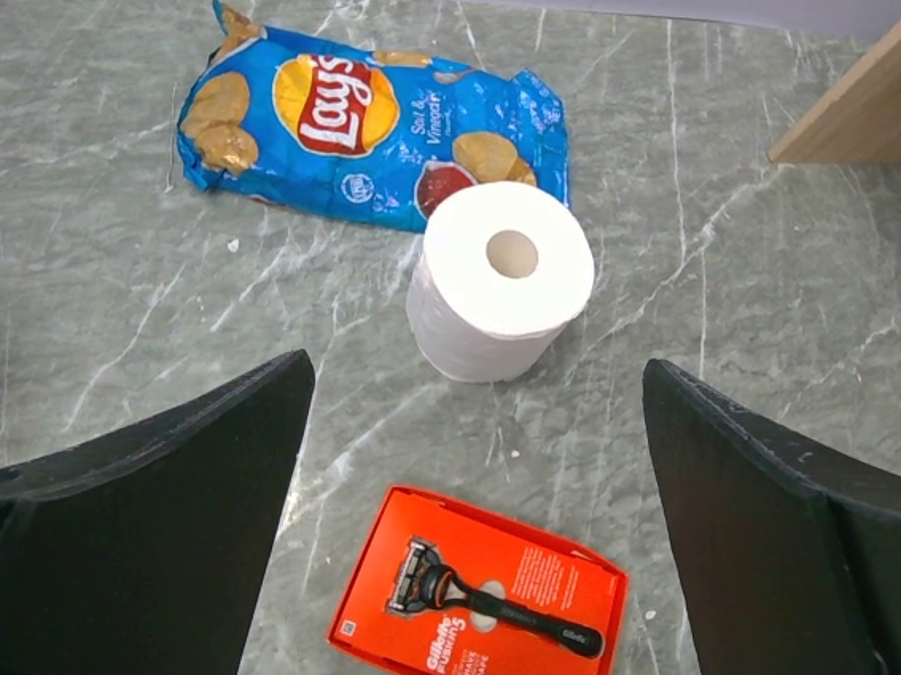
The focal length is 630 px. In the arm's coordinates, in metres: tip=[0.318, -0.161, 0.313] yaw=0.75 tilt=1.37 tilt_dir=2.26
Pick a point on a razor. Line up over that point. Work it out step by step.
Razor: at (429, 583)
Going straight down, the gripper lands at: (372, 521)
Error right in the picture ≈ 0.039 m
Error up in the picture ≈ -0.035 m
Picture right, in the arm's axes = (cos(yaw), sin(yaw)) = (cos(0.75), sin(0.75)) = (0.732, 0.682)
Picture up, in the arm's axes = (-sin(yaw), cos(yaw)) = (-0.682, 0.732)
Move = error right · picture right + error up · picture up = 0.039 · (0.732, 0.682) + (-0.035) · (-0.682, 0.732) = (0.052, 0.001) m
Target = tip + move = (0.318, -0.161) + (0.052, 0.001) = (0.370, -0.160) m
Length of the move = √(0.052² + 0.001²) = 0.052 m
Lined up to begin with (within 0.02 m)? 0.052 ≥ 0.02, so no
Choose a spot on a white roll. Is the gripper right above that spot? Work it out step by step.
White roll: at (503, 276)
Going straight down, the gripper lands at: (372, 521)
Error right in the picture ≈ 0.066 m
Error up in the picture ≈ 0.149 m
Picture right, in the arm's axes = (cos(yaw), sin(yaw)) = (cos(0.75), sin(0.75)) = (0.732, 0.682)
Picture up, in the arm's axes = (-sin(yaw), cos(yaw)) = (-0.682, 0.732)
Move = error right · picture right + error up · picture up = 0.066 · (0.732, 0.682) + 0.149 · (-0.682, 0.732) = (-0.053, 0.154) m
Target = tip + move = (0.318, -0.161) + (-0.053, 0.154) = (0.265, -0.007) m
Length of the move = √((-0.053)² + 0.154²) = 0.163 m
Lined up (within 0.02 m)? 0.163 ≥ 0.02, so no
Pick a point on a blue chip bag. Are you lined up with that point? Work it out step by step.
Blue chip bag: at (312, 124)
Going straight down, the gripper lands at: (372, 521)
Error right in the picture ≈ -0.076 m
Error up in the picture ≈ 0.281 m
Picture right, in the arm's axes = (cos(yaw), sin(yaw)) = (cos(0.75), sin(0.75)) = (0.732, 0.682)
Picture up, in the arm's axes = (-sin(yaw), cos(yaw)) = (-0.682, 0.732)
Move = error right · picture right + error up · picture up = -0.076 · (0.732, 0.682) + 0.281 · (-0.682, 0.732) = (-0.247, 0.154) m
Target = tip + move = (0.318, -0.161) + (-0.247, 0.154) = (0.071, -0.007) m
Length of the move = √((-0.247)² + 0.154²) = 0.291 m
Lined up (within 0.02 m)? 0.291 ≥ 0.02, so no
